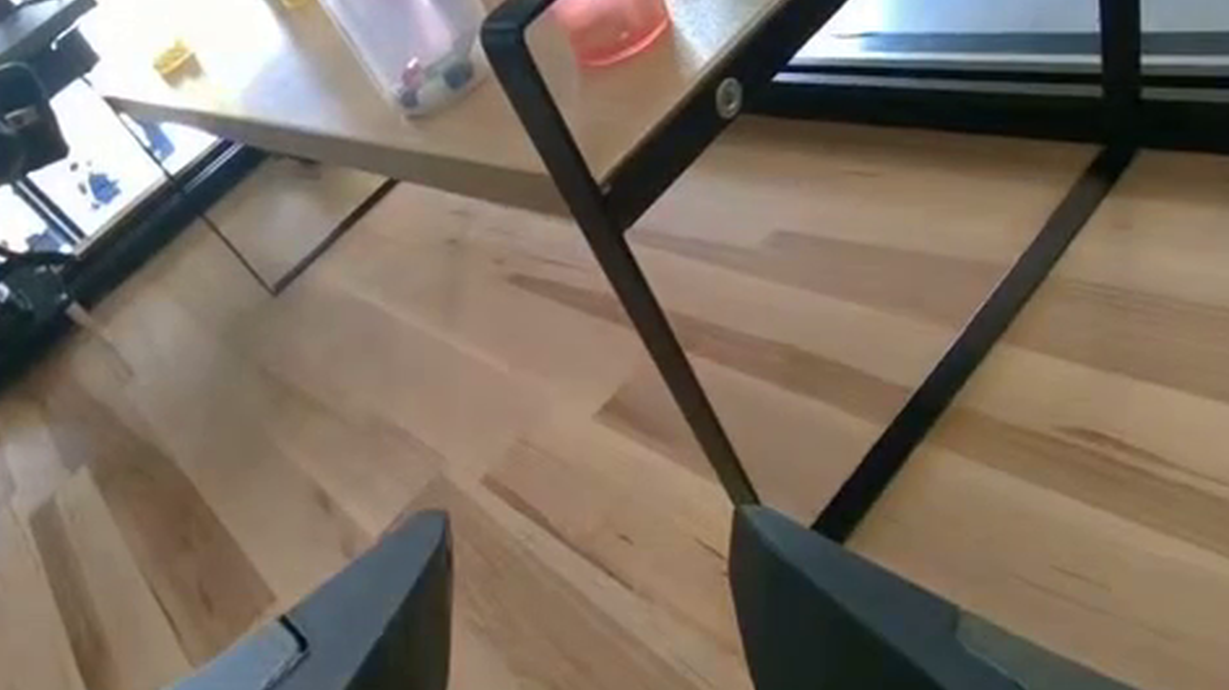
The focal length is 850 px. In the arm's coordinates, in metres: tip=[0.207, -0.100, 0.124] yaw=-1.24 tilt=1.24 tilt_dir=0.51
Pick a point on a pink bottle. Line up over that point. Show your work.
Pink bottle: at (607, 14)
Going straight down, the gripper lands: below the picture
Offset right in the picture: about 0.019 m
Offset up in the picture: about 0.123 m
Picture right, in the arm's axes = (cos(yaw), sin(yaw)) = (cos(-1.24), sin(-1.24)) = (0.325, -0.946)
Picture up, in the arm's axes = (-sin(yaw), cos(yaw)) = (0.946, 0.325)
Move = offset right * picture right + offset up * picture up = 0.019 * (0.325, -0.946) + 0.123 * (0.946, 0.325) = (0.123, 0.022) m
Target = tip + move = (0.207, -0.100) + (0.123, 0.022) = (0.330, -0.078) m
Length of the move = sqrt(0.123^2 + 0.022^2) = 0.125 m
Lined up before moving (within 0.02 m)? 0.125 >= 0.02, so no
